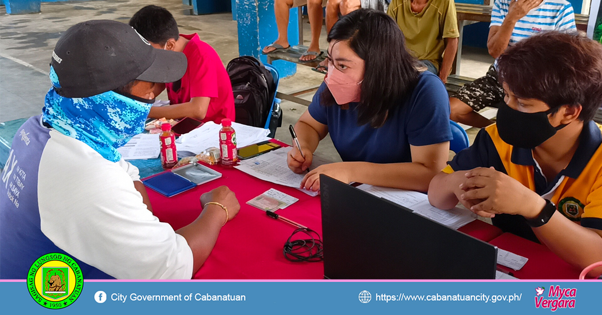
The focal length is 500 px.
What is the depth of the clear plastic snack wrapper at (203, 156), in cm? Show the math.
Edge pixels: (179, 160), (220, 158)
Actual span ≈ 17.3 cm
Span in the image = √((220 - 179)² + (160 - 158)²) = 41 px
Distance from the camera = focal length · actual span / span in the image = 500 · 17.3 / 41 = 211.0 cm
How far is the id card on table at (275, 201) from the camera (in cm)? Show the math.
Edge pixels: (246, 203), (298, 199)
Actual span ≈ 18.4 cm
Span in the image = √((298 - 246)² + (203 - 199)²) = 52 px
Distance from the camera = focal length · actual span / span in the image = 500 · 18.4 / 52 = 176.9 cm
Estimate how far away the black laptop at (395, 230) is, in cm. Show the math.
Edge pixels: (323, 249), (496, 249)
Actual span ≈ 35.2 cm
Span in the image = 496 - 323 = 173 px
Distance from the camera = focal length · actual span / span in the image = 500 · 35.2 / 173 = 101.7 cm
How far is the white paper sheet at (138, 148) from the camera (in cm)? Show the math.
Edge pixels: (117, 149), (160, 147)
Actual span ≈ 19.3 cm
Span in the image = √((160 - 117)² + (149 - 147)²) = 43 px
Distance from the camera = focal length · actual span / span in the image = 500 · 19.3 / 43 = 224.4 cm
